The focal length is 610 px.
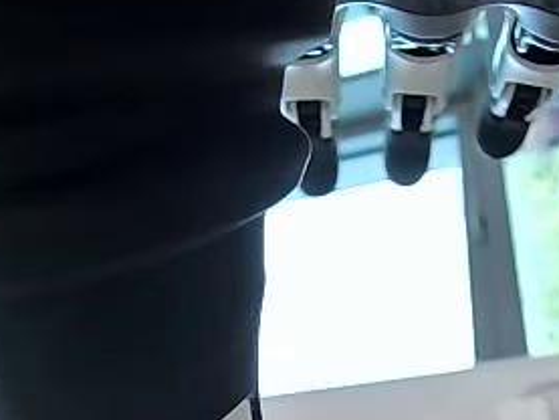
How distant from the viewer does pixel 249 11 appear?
0.189ft

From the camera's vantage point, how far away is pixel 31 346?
0.06m

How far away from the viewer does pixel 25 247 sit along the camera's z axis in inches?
2.06

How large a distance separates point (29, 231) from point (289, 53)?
0.03 metres

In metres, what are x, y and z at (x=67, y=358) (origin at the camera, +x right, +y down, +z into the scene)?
(-0.020, 0.014, 0.058)

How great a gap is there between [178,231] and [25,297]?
0.047 ft

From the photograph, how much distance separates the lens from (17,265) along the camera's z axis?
2.08 inches

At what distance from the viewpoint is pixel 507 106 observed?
0.16 metres

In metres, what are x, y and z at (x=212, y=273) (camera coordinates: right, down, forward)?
(-0.006, 0.006, 0.061)

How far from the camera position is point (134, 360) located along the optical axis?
5.9 cm

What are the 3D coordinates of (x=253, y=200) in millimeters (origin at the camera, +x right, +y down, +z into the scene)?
(-2, -1, 60)

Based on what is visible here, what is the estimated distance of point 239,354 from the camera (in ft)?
0.22

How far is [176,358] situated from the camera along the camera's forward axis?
61mm

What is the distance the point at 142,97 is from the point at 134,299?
18 millimetres

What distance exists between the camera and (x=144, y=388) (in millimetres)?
60

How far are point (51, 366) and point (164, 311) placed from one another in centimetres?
1.1
